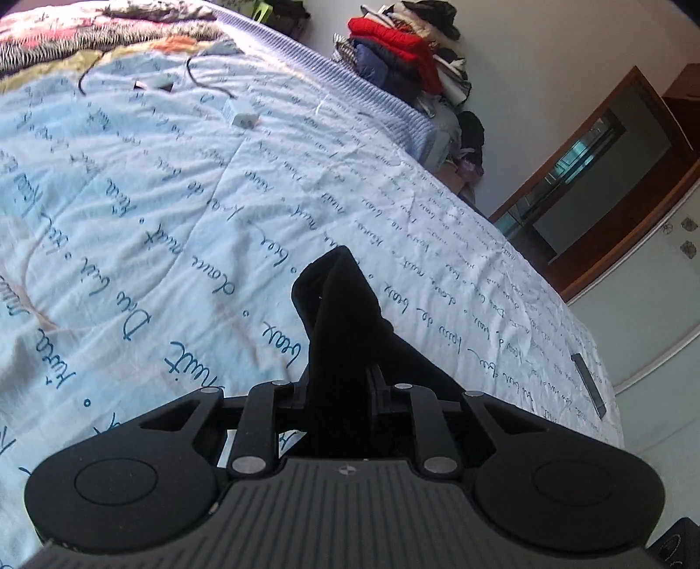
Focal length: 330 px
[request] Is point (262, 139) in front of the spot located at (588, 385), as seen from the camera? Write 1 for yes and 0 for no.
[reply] 1
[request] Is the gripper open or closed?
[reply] Its jaws are apart, with something black between them.
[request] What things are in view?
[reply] Script-printed sheet, black cloth-like item, piled clothes, small plug-like item with a cord, wood-framed opening, black gripper.
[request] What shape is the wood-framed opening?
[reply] It is rectangular.
